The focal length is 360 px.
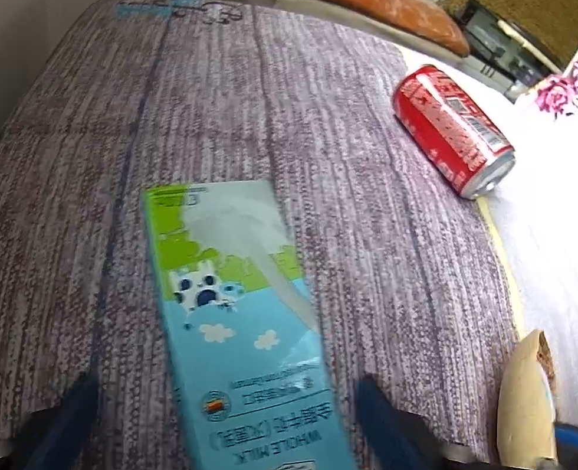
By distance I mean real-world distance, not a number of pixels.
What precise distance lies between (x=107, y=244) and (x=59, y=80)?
0.139 meters

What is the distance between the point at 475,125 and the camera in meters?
0.220

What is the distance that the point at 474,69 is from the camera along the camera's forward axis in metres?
1.293

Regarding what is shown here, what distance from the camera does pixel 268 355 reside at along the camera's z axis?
105 mm

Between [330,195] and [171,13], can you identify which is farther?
[171,13]

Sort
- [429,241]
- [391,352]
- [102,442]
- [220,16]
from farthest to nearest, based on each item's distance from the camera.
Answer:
[220,16] > [429,241] > [391,352] > [102,442]

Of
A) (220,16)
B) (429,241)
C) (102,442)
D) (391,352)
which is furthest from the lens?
(220,16)

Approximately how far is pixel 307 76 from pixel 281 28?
0.279ft

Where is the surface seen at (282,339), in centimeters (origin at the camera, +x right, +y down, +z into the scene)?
(-0.1, 3.2, 10.9)

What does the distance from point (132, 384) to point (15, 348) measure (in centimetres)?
5.2

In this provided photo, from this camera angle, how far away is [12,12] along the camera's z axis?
0.761ft

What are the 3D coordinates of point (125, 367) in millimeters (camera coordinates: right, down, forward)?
(-61, 49, 120)

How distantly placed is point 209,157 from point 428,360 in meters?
0.154

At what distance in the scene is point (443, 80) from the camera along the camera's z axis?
9.37 inches

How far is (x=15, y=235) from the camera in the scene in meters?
0.130

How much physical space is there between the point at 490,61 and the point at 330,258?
5.630 ft

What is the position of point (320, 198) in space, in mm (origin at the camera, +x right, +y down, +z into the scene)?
(17, -20, 197)

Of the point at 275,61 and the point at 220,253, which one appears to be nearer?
the point at 220,253

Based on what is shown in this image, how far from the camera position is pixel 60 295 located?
12.5 cm

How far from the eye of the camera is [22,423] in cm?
9.3

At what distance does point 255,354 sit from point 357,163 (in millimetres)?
155

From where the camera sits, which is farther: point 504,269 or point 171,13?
point 171,13

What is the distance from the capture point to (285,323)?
112mm
